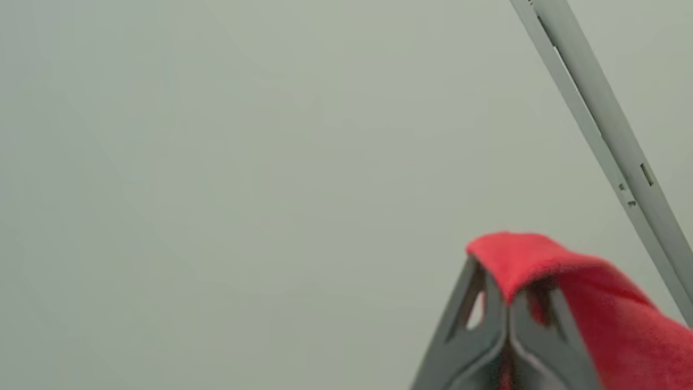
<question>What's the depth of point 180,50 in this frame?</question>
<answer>20 inches</answer>
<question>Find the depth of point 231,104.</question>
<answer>20 inches</answer>
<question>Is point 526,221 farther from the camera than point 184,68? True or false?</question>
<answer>True</answer>
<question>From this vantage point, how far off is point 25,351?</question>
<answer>17 inches</answer>
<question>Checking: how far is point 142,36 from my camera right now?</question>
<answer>19 inches</answer>
